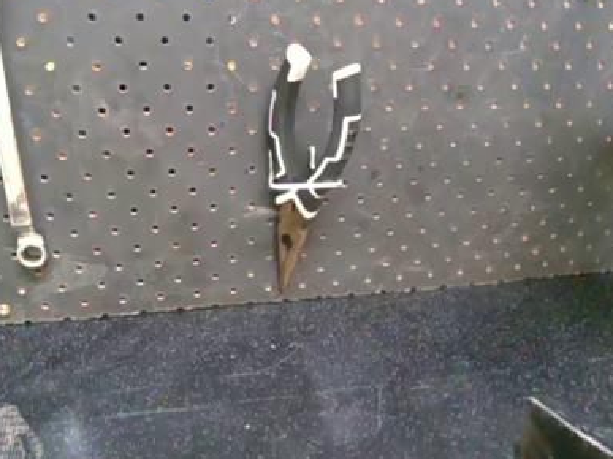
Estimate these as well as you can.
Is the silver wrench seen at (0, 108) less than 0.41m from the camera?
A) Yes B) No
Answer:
A) Yes
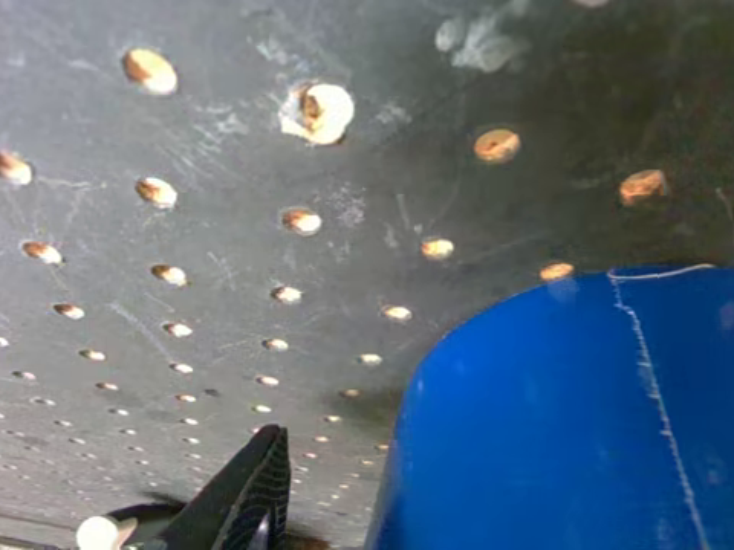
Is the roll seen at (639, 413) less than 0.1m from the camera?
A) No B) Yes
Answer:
B) Yes
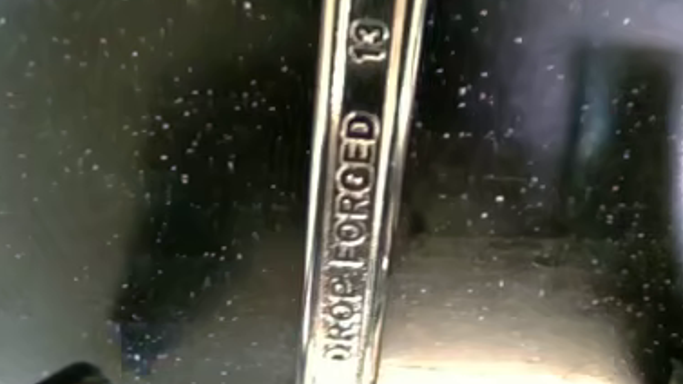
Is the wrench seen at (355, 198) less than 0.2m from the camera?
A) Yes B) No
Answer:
A) Yes
